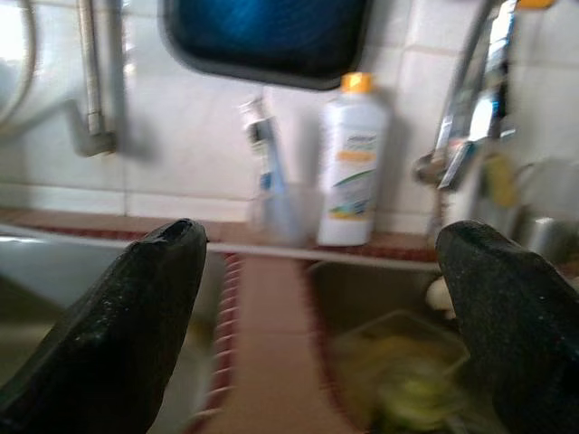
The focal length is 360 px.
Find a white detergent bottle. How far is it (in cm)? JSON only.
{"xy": [356, 117], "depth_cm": 45.5}
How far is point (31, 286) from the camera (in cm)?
47.2
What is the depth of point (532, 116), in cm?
54.4
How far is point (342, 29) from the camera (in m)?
0.45
